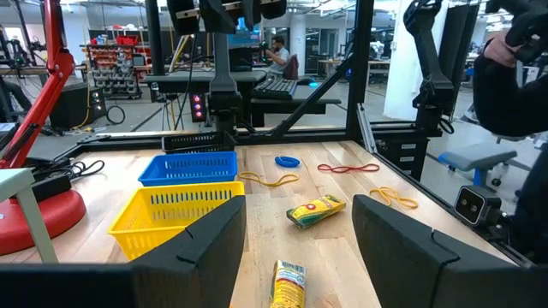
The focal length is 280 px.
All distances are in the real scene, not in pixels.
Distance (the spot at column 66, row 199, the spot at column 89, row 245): 0.111 m
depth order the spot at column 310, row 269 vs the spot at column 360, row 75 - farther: The spot at column 360, row 75
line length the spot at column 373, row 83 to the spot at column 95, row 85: 4.705 m
